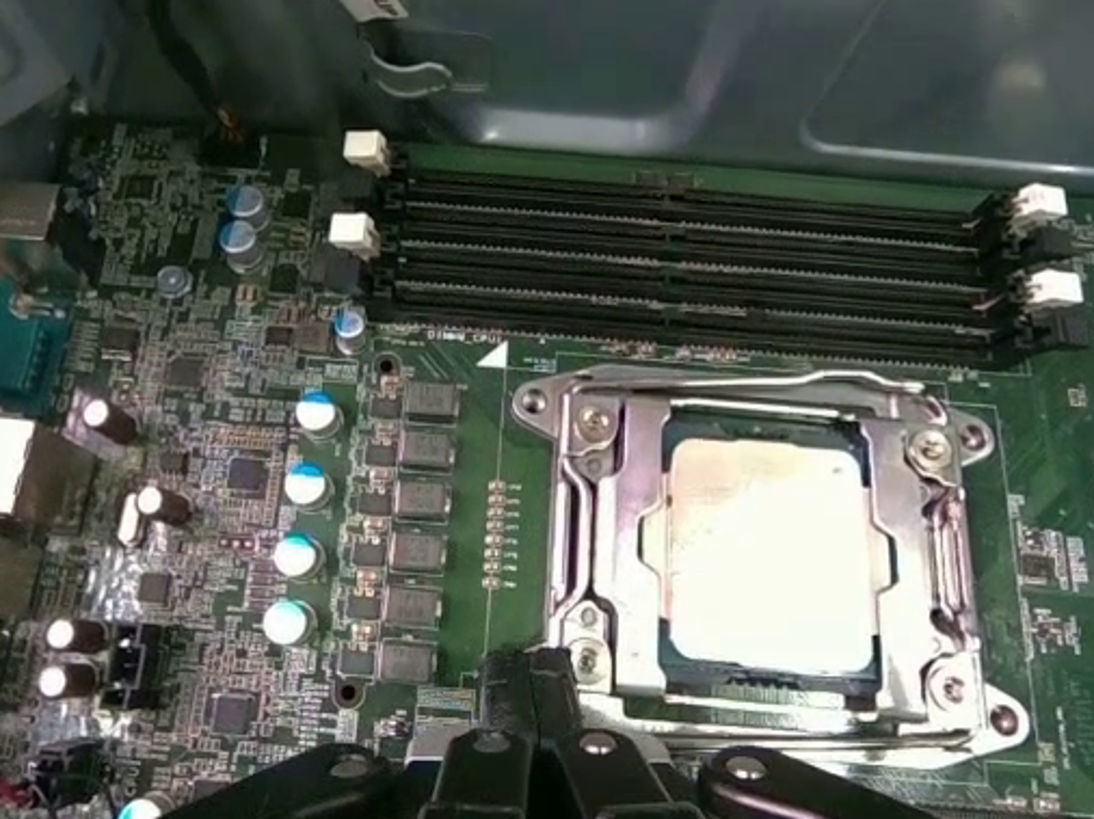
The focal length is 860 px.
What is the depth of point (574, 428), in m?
0.18
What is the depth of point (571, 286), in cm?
19.3
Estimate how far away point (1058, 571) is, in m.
0.18
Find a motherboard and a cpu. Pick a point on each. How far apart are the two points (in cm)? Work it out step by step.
Motherboard: at (221, 474), depth ~ 17.9 cm
Cpu: at (759, 556), depth ~ 16.8 cm
Offset in the image plane ~ 11.0 cm
Depth offset = 17.9 - 16.8 = 1.1 cm
Distance = sqrt(offset in the image plane**2 + depth offset**2) = sqrt(11.0**2 + 1.1**2) = 11.1 cm
